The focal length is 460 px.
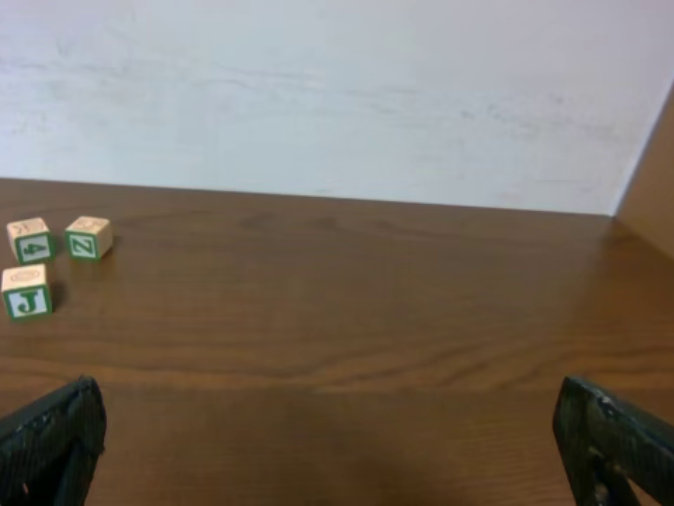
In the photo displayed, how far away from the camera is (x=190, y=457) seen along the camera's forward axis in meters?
0.265

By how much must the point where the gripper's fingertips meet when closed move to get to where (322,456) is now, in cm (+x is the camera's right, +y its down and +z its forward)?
(-0.6, 9.0, 18.4)

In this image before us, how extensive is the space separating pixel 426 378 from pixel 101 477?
22.6cm

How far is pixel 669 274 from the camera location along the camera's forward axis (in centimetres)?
56.9

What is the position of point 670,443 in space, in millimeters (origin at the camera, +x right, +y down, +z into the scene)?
(49, 28, 69)

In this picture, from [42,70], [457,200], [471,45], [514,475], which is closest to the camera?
[514,475]

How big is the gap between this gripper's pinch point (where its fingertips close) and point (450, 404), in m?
0.261

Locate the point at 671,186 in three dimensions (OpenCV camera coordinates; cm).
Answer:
(47.2, -9.4, 65.3)

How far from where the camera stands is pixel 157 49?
52.7 cm

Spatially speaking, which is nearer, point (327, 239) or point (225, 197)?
point (327, 239)

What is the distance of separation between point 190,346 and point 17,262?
0.657 ft

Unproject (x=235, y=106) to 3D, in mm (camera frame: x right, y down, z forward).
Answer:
(-130, -187, 573)

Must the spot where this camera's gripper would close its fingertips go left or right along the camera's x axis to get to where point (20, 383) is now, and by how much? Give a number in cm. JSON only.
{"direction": "left", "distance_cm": 20.6}

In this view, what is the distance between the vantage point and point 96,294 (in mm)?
382

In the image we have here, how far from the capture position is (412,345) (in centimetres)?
38.3

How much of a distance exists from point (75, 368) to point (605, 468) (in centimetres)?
32.5

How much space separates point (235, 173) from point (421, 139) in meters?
0.263

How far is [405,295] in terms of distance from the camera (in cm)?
44.5

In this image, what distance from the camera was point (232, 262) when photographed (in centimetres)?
45.6

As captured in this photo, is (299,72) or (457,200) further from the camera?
(457,200)

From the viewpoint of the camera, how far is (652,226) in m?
0.679

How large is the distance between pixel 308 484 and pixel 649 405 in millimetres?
278

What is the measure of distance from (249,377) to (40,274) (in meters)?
0.188

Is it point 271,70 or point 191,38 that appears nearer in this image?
point 191,38

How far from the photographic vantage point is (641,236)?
0.666 meters

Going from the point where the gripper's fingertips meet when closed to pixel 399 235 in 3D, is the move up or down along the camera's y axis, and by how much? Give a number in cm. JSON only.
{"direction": "up", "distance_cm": 5.6}

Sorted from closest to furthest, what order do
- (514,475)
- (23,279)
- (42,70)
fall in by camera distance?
(514,475)
(23,279)
(42,70)
